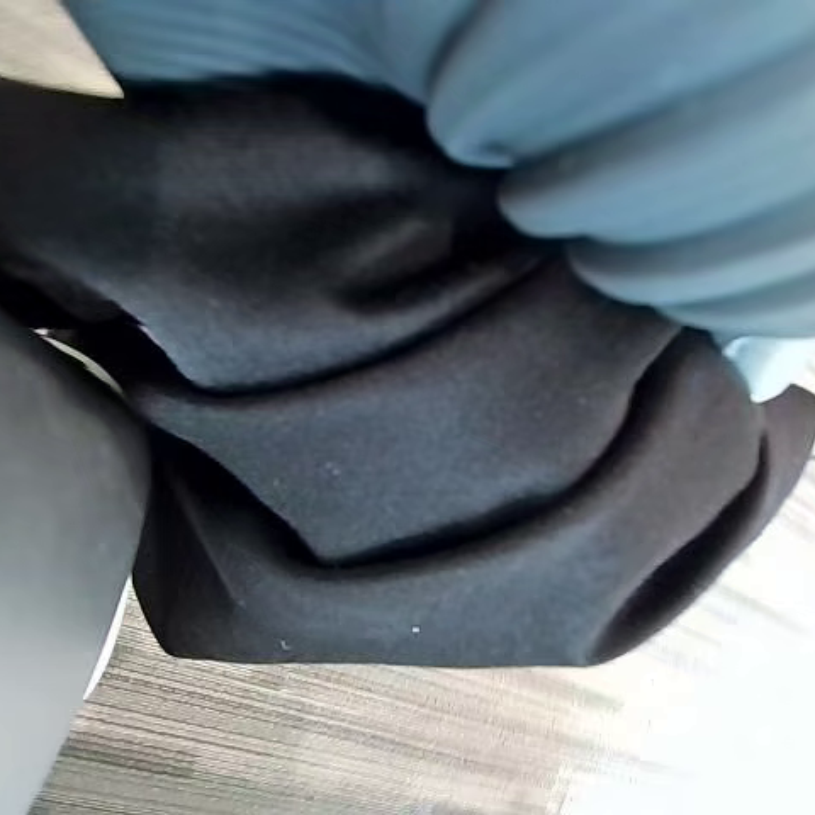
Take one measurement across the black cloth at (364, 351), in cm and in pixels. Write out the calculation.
Actual size ≈ 8.6 cm
Edges: (360, 662), (369, 89)
Apparent size = √((369 − 360)² + (662 − 89)²) = 573 px
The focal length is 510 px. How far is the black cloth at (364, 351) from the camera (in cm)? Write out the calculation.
Depth = focal length × actual size ÷ apparent size = 510 × 8.6 ÷ 573 = 7.7 cm
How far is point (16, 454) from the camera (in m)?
0.068
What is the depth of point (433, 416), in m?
0.072
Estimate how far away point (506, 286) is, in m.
0.073
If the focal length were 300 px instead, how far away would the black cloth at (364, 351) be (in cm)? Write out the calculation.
Depth = focal length × actual size ÷ apparent size = 300 × 8.6 ÷ 573 = 4.5 cm
